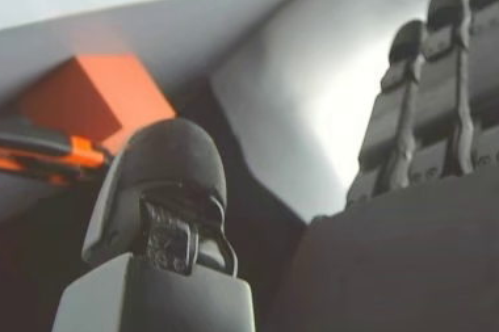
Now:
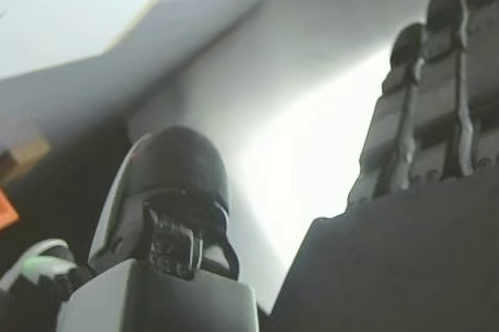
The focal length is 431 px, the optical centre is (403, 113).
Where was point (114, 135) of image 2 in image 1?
[201, 88]
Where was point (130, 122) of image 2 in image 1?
[213, 78]
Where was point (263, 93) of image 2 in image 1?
[340, 43]
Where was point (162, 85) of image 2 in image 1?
[245, 39]
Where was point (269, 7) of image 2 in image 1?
out of view
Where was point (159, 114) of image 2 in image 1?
[242, 67]
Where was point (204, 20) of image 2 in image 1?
out of view
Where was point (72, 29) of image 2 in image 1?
out of view
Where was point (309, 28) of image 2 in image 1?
out of view
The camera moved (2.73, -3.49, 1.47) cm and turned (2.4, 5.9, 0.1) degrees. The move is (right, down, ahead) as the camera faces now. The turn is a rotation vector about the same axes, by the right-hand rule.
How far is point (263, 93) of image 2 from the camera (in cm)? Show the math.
Match in image 1: (340, 43)
Lens distortion: small
With the camera's turn undone = (340, 43) rotated by (-2.4, -5.9, -0.1) degrees = (294, 60)
Shift in y = 60 - 93 = -33 px
Pixels from centre = 60 - 113 = -53 px
Depth = (focal length × move down - pixels from centre × move ahead) / shift = (431 × (-3.49) - (-53) × 1.47) / (-33) = (-1504.19 - (-77.91)) / (-33) = -1426.28 / (-33) = 43.2 cm
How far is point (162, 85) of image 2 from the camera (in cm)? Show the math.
Match in image 1: (245, 39)
Lens distortion: small
With the camera's turn undone = (245, 39) rotated by (-2.4, -5.9, -0.1) degrees = (194, 55)
Shift in x = 194 - 162 = 32 px
Pixels from centre = 194 - 403 = -209 px
Depth = (focal length × move right - pixels from centre × move ahead) / shift = (431 × 2.73 - (-209) × 1.47) / 32 = (1176.63 - (-307.23)) / 32 = 1483.86 / 32 = 46.4 cm
